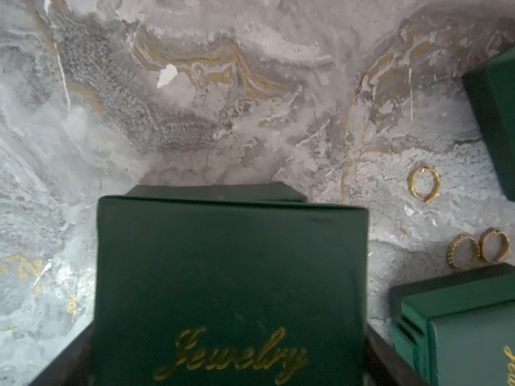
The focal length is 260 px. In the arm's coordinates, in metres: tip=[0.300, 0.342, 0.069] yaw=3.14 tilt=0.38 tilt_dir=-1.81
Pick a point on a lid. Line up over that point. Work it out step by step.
Lid: pixel (229, 291)
Going straight down, the gripper lands at: (230, 328)
Error right in the image ≈ -0.003 m
Error up in the image ≈ 0.023 m
Image right, in the arm's axes = (cos(yaw), sin(yaw)) = (cos(3.14), sin(3.14)) = (-1.000, 0.002)
Image up, in the arm's axes = (-sin(yaw), cos(yaw)) = (-0.002, -1.000)
Move = error right · image right + error up · image up = -0.003 · (-1.000, 0.002) + 0.023 · (-0.002, -1.000) = (0.003, -0.023) m
New position = tip + move = (0.300, 0.342) + (0.003, -0.023) = (0.303, 0.319) m
Length of the move = √(0.003² + (-0.023)²) = 0.023 m
Already lined up (within 0.02 m)? 0.023 ≥ 0.02, so no
